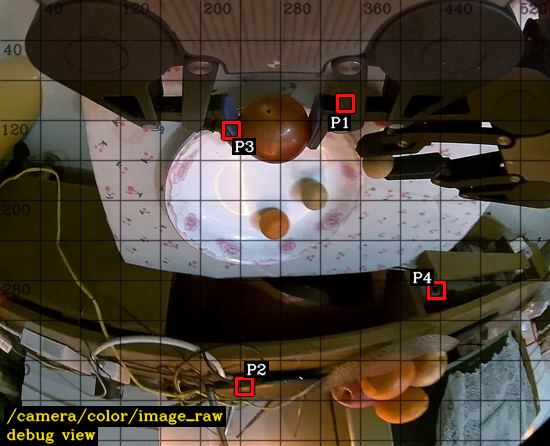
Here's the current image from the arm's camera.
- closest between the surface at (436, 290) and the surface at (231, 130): surface at (231, 130)
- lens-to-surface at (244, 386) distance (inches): 13
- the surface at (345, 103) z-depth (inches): 3
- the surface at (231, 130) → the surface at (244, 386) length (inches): 15
